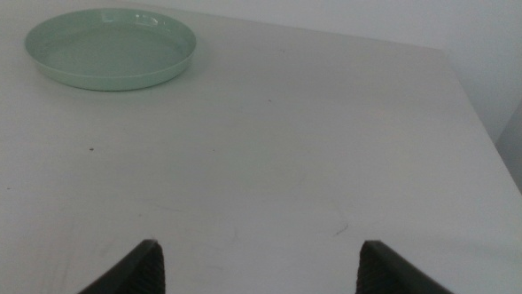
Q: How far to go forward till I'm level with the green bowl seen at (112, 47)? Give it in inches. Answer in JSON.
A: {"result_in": 15.7}
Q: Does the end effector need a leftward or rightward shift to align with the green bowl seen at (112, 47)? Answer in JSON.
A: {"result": "left"}
